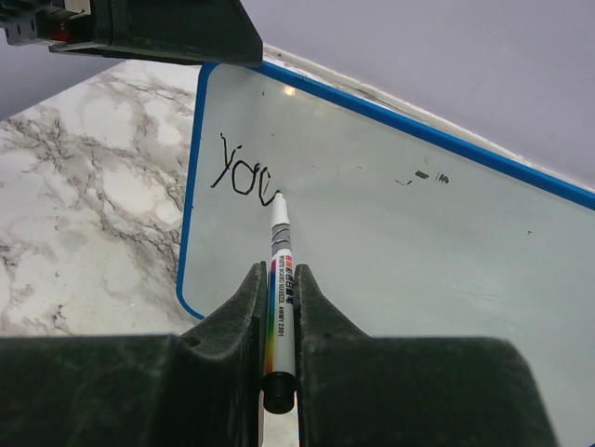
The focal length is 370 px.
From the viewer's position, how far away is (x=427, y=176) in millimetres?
180

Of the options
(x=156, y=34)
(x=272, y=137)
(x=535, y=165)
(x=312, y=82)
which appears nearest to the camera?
(x=156, y=34)

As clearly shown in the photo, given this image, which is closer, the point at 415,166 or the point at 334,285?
the point at 415,166

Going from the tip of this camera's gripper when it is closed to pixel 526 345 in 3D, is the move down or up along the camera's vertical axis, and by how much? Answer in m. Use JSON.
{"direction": "down", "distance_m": 0.048}

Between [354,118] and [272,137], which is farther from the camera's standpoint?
[272,137]

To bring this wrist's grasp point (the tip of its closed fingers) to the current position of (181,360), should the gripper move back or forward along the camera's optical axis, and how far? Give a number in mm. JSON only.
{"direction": "back", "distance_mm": 108}

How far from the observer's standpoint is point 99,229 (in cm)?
36.1

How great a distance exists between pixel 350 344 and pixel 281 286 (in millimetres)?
93

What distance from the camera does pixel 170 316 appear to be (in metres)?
0.319

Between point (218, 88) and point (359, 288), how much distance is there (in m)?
0.143

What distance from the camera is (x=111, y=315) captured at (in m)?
0.312

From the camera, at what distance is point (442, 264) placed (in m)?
0.200

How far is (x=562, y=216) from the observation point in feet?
0.545

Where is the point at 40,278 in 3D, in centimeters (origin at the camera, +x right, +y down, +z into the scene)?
(-23.3, 4.7, 32.2)

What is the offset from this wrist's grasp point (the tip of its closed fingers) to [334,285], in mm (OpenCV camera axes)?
(28, 19, 86)

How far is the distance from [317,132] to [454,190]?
2.92 inches

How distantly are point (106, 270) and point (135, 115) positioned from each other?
0.231 metres

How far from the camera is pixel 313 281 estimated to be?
127 millimetres

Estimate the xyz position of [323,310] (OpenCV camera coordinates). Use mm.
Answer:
(6, 22, 97)

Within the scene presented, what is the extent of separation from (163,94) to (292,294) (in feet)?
1.555

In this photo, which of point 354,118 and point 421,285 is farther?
point 421,285

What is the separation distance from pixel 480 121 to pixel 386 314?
44.6 centimetres

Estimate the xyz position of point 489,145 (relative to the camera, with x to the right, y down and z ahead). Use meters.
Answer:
(0.292, -0.124, 0.558)

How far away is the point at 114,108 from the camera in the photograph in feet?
1.553

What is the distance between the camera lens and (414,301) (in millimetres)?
219

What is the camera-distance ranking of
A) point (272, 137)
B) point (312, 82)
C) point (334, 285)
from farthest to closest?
point (334, 285)
point (272, 137)
point (312, 82)

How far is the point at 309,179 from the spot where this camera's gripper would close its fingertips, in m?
0.072
